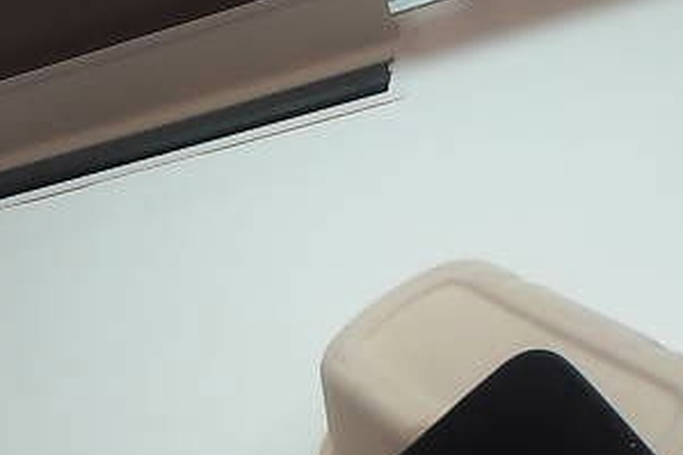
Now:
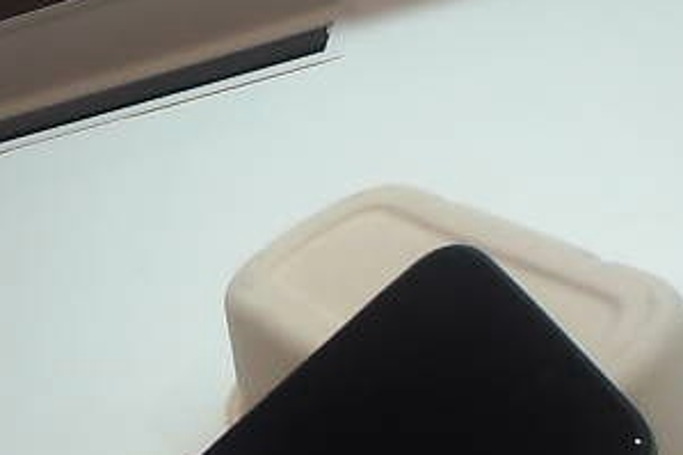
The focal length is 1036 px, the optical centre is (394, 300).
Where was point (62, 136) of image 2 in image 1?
[142, 171]
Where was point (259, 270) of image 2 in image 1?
[350, 344]
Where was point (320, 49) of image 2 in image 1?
[382, 88]
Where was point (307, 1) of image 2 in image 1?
[368, 38]
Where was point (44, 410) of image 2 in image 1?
out of view
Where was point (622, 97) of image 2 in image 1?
[677, 154]
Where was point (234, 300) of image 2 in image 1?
[328, 371]
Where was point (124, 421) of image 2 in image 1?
out of view
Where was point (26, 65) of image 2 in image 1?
[101, 98]
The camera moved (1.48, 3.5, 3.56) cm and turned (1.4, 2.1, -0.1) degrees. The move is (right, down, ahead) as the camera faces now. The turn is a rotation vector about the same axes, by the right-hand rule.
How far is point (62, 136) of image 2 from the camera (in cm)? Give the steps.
In image 1: (142, 171)
Lens distortion: small
Corrected for the turn = (142, 171) rotated by (-1.4, -2.1, 0.1) degrees = (102, 195)
Disparity in y = 195 - 136 = 59 px
Pixels from centre = 195 - 300 = -105 px
Depth = (focal length · move down - pixels from centre · move ahead) / disparity = (1036 · 3.5 - (-105) · 3.56) / 59 = (3626 - (-373.8)) / 59 = 3999.8 / 59 = 67.8 cm
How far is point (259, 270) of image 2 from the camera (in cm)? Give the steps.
In image 1: (350, 344)
Lens distortion: small
Corrected for the turn = (350, 344) rotated by (-1.4, -2.1, 0.1) degrees = (312, 369)
Disparity in y = 369 - 270 = 99 px
Pixels from centre = 369 - 300 = 69 px
Depth = (focal length · move down - pixels from centre · move ahead) / disparity = (1036 · 3.5 - 69 · 3.56) / 99 = (3626 - 245.64) / 99 = 3380.36 / 99 = 34.1 cm
